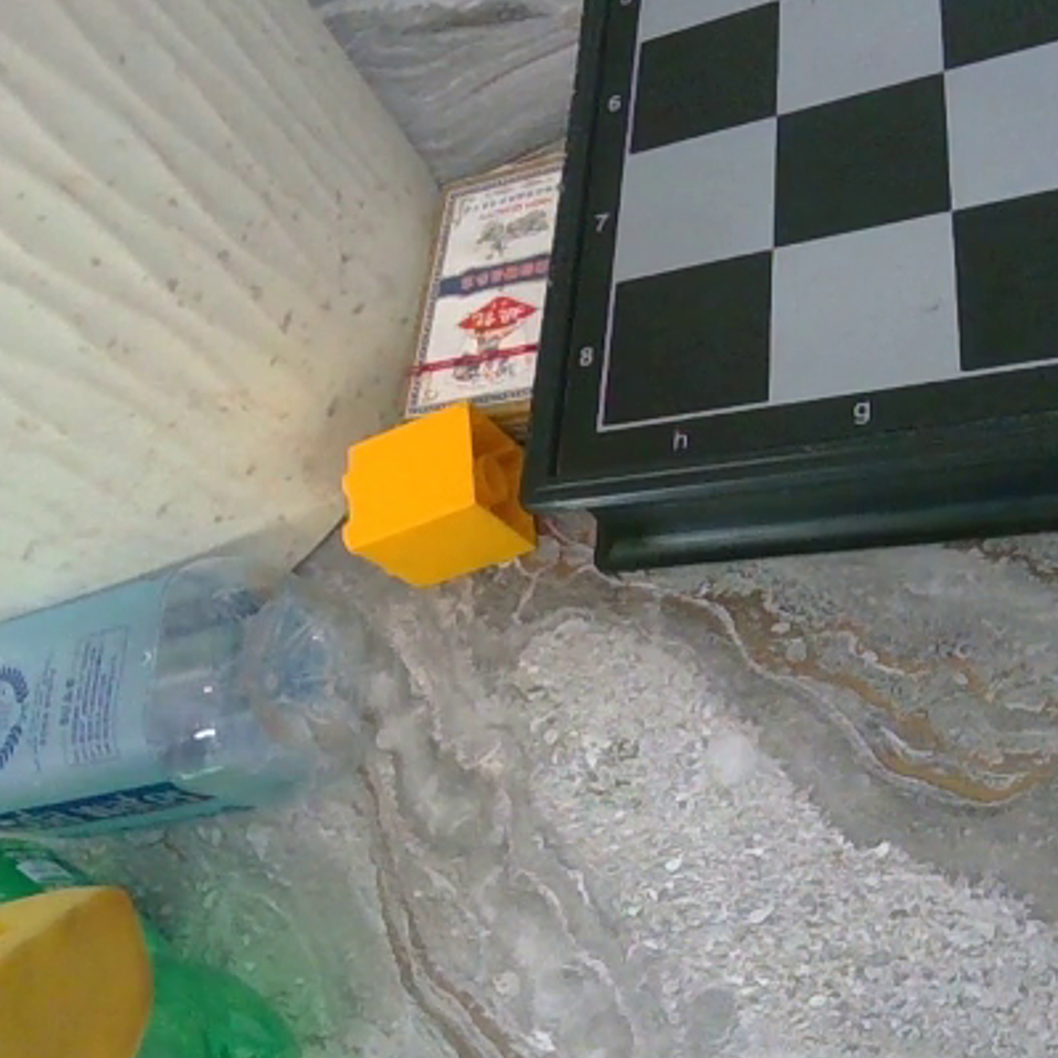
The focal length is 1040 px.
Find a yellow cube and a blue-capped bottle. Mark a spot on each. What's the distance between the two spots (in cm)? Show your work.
Yellow cube: pixel (438, 515), depth ≈ 25.9 cm
Blue-capped bottle: pixel (149, 701), depth ≈ 23.9 cm
Difference across the image ≈ 7.7 cm
Depth difference = 25.9 - 23.9 = 2.0 cm
Distance = √(difference across the image² + depth difference²) = √(7.7² + 2.0²) = 8.0 cm
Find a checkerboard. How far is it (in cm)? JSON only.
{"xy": [945, 168], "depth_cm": 22.3}
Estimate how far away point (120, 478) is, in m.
0.254
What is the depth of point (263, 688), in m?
0.251
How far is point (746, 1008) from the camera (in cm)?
21.4
